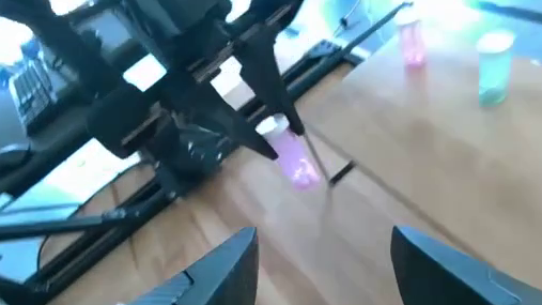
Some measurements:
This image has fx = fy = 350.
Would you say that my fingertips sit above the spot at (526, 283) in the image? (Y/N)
Y.
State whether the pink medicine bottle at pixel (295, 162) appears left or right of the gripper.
left
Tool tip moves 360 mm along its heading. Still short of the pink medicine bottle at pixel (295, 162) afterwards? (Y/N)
N.
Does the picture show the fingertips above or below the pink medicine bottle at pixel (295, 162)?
Below.
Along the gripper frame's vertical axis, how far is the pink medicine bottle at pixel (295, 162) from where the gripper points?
31 mm down.
